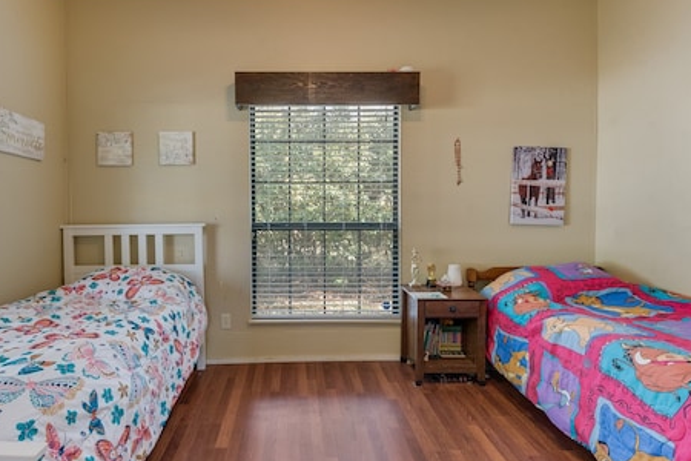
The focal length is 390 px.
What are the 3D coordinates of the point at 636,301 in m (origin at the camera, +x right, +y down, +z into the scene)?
(1.75, 0.43, 2.74)

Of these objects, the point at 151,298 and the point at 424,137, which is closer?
the point at 151,298

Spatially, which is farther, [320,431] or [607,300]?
[607,300]

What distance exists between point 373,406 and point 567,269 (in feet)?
5.29

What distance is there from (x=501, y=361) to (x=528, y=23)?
2.44m

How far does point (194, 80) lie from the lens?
278cm

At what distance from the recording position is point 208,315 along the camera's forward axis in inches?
113

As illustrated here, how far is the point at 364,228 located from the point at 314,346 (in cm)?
98

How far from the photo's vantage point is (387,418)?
7.55 feet

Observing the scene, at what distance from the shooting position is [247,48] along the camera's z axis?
2823 mm

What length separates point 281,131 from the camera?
2.91m

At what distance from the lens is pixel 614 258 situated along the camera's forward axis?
3.16 meters

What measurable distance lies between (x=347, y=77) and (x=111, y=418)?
8.02 feet

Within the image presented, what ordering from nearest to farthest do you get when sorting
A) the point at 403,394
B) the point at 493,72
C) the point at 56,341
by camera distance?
the point at 56,341 → the point at 403,394 → the point at 493,72

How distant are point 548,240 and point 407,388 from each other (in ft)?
5.15

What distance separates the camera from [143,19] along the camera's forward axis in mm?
2702

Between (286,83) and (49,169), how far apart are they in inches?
69.6

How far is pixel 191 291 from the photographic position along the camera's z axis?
255 centimetres

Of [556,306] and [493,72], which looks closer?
[556,306]

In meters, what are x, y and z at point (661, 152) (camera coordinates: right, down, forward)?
(1.94, -0.49, 2.79)

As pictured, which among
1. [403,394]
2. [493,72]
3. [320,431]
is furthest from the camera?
[493,72]

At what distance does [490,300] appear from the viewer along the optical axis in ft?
9.49

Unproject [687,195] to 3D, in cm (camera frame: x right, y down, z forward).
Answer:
(197, -21, 264)
